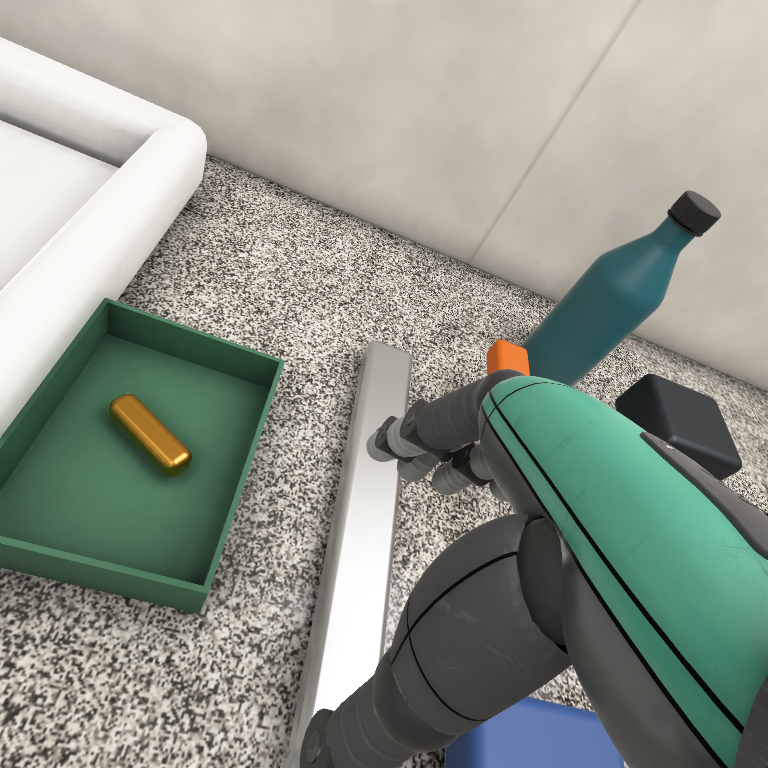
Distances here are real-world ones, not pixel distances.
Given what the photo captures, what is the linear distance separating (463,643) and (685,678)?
39 mm

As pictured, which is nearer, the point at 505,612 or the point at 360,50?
the point at 505,612

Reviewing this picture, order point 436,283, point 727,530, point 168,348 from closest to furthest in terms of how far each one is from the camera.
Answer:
point 727,530
point 168,348
point 436,283

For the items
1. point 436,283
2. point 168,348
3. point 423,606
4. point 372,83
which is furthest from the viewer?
point 436,283

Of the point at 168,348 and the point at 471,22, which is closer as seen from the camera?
the point at 168,348

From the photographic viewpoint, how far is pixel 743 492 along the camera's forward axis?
0.534 meters

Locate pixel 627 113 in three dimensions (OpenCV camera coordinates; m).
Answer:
(0.214, -0.238, 0.460)

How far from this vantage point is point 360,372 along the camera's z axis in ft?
1.370

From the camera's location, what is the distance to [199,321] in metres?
0.397

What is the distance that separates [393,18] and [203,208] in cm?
22.7

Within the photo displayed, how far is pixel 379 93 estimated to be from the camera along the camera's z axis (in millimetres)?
469

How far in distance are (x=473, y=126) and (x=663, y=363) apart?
0.365 meters

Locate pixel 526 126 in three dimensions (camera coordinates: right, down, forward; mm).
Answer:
(130, -235, 477)

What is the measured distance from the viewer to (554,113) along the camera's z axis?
1.530ft

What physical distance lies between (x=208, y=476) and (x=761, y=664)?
0.991ft

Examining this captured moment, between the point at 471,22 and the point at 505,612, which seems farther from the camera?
the point at 471,22

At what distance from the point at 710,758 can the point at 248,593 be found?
269 mm

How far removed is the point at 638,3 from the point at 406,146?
21.1 cm

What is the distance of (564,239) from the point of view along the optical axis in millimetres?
556

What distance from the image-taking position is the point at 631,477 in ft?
0.294

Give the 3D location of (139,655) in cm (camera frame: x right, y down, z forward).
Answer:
(-12.0, 13.3, 25.7)

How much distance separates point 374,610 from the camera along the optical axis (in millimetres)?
292

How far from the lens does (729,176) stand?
0.490 meters
